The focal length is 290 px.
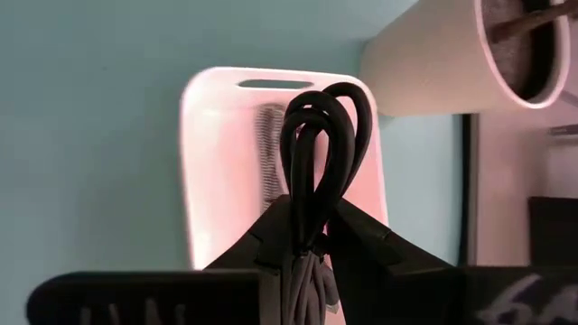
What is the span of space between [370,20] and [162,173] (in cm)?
27.4

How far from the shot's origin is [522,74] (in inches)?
9.48

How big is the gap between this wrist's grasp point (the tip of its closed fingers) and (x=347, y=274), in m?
0.031

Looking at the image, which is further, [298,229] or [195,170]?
[195,170]

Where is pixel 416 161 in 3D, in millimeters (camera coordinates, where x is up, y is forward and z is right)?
(-1, 357, 158)

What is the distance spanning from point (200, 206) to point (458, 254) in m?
0.346

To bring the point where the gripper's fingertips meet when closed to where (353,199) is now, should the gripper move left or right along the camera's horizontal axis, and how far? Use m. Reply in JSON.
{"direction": "right", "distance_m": 0.045}

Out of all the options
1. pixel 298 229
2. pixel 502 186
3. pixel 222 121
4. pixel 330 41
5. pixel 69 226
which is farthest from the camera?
pixel 502 186

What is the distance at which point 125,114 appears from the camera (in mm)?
213

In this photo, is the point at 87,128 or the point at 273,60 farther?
the point at 273,60

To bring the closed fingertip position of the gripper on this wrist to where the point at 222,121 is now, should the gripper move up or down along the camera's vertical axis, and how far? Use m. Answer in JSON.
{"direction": "up", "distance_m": 0.051}

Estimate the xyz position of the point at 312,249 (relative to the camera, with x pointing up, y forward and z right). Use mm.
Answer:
(-29, 95, 8)

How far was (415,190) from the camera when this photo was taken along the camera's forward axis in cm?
35.5

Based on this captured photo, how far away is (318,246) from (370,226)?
23 millimetres

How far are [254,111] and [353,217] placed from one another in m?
0.190

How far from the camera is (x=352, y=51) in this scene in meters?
0.314

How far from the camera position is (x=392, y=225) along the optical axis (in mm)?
334

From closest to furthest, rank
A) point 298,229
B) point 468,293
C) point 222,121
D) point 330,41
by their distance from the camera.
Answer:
point 468,293, point 298,229, point 222,121, point 330,41

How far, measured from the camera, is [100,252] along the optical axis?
203mm

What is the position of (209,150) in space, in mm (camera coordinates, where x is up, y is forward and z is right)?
(8, 240, -64)

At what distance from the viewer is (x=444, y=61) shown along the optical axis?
0.714 ft

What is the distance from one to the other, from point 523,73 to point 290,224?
0.883ft

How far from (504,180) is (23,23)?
566 mm

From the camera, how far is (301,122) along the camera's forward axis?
0.289 feet

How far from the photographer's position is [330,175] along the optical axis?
88 millimetres

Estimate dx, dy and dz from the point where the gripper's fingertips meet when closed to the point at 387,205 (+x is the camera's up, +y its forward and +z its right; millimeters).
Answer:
(-33, 223, 104)

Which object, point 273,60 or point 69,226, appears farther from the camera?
point 273,60
